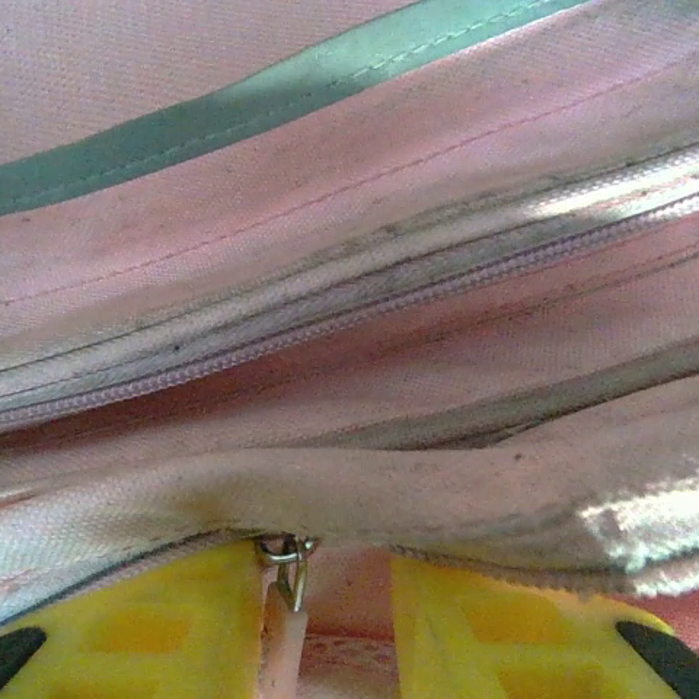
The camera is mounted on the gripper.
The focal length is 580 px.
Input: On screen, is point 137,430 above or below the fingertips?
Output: Above
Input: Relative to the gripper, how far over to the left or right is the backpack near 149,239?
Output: 3.4 centimetres left
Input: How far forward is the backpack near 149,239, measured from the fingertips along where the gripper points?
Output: About 4.2 centimetres
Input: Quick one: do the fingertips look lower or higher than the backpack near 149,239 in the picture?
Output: Lower
